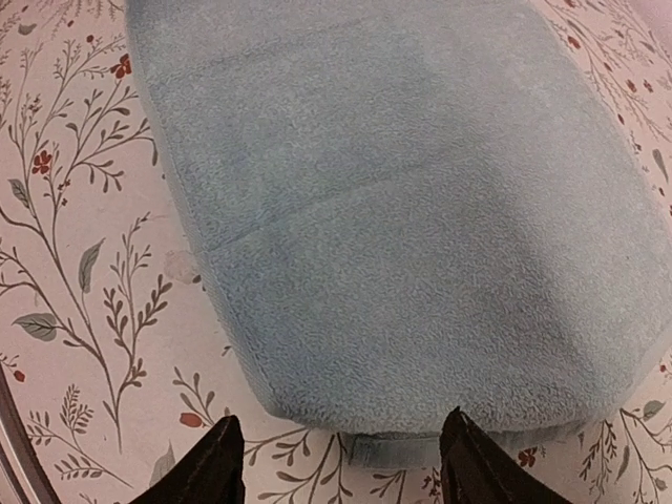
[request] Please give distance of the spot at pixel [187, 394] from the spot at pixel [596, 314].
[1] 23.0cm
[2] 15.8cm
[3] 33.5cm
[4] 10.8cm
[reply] 1
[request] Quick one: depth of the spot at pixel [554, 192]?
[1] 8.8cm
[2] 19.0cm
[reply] 2
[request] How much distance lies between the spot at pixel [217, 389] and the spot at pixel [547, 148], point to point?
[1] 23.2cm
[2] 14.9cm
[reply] 1
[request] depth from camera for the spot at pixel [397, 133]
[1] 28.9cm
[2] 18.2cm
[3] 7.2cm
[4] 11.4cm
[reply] 2
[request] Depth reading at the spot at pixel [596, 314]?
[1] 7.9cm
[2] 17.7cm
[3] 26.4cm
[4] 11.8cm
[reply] 2
